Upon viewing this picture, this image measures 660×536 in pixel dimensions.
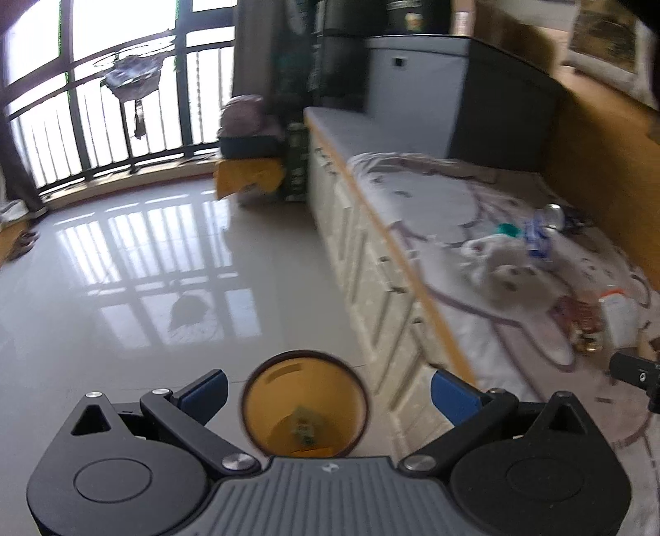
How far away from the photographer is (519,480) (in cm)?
4.8

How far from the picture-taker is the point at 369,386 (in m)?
0.866

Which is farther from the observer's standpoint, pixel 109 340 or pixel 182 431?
pixel 109 340

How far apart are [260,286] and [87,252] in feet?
3.445

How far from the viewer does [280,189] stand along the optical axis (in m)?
1.534

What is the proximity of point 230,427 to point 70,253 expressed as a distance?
1400 millimetres

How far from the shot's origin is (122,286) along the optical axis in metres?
1.102

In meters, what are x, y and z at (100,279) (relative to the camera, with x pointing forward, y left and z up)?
(1.120, 1.041, 0.099)

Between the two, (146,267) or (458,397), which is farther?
(146,267)

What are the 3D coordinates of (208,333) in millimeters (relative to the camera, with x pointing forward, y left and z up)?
(974, 405, -108)

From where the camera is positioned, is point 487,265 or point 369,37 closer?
point 487,265

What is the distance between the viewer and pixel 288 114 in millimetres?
1511

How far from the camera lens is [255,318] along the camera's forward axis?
1036 millimetres

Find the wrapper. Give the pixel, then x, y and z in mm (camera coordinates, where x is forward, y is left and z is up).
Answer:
(582, 322), at (313, -342, -29)

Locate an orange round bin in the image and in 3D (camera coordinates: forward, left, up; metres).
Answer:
(304, 406), at (0.756, 0.064, -0.271)

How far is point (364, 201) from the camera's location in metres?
0.597

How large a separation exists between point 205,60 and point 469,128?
67.31 inches

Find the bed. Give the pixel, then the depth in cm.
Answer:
[413,198], 53.5 cm

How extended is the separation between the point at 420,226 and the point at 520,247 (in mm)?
163

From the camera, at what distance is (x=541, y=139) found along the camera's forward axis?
2.127 feet
